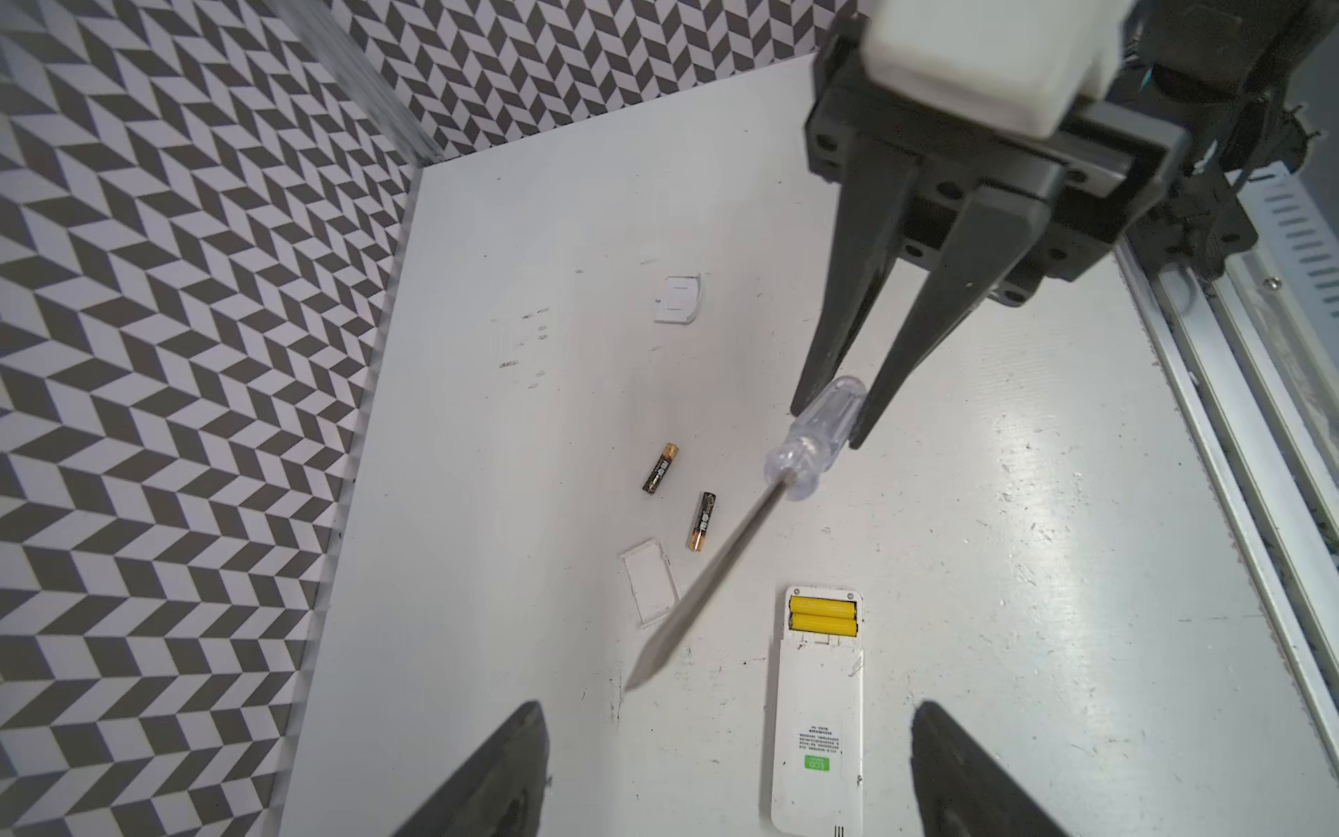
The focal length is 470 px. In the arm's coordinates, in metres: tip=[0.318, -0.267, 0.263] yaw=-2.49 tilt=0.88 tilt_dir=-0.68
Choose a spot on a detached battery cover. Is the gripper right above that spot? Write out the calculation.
Detached battery cover: at (649, 590)
Spot straight below the gripper: (810, 674)
Offset right in the picture ~ -0.118 m
Offset up in the picture ~ 0.053 m
Picture right, in the arm's axes = (cos(yaw), sin(yaw)) = (cos(-2.49), sin(-2.49)) = (-0.795, -0.606)
Picture up, in the arm's axes = (-sin(yaw), cos(yaw)) = (0.606, -0.795)
Move = offset right * picture right + offset up * picture up = -0.118 * (-0.795, -0.606) + 0.053 * (0.606, -0.795) = (0.126, 0.029) m
Goal = tip + move = (0.318, -0.267) + (0.126, 0.029) = (0.444, -0.238) m
Length of the move = sqrt(0.126**2 + 0.029**2) = 0.129 m
Lined up (within 0.02 m)? 0.129 >= 0.02, so no
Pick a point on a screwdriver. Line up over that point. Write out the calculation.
Screwdriver: at (804, 441)
Spot straight below the gripper: (810, 674)
Offset right in the picture ~ 0.021 m
Offset up in the picture ~ 0.070 m
Picture right, in the arm's axes = (cos(yaw), sin(yaw)) = (cos(-2.49), sin(-2.49)) = (-0.795, -0.606)
Picture up, in the arm's axes = (-sin(yaw), cos(yaw)) = (0.606, -0.795)
Move = offset right * picture right + offset up * picture up = 0.021 * (-0.795, -0.606) + 0.070 * (0.606, -0.795) = (0.026, -0.068) m
Goal = tip + move = (0.318, -0.267) + (0.026, -0.068) = (0.344, -0.335) m
Length of the move = sqrt(0.026**2 + (-0.068)**2) = 0.073 m
Already lined up (within 0.02 m)? 0.073 >= 0.02, so no
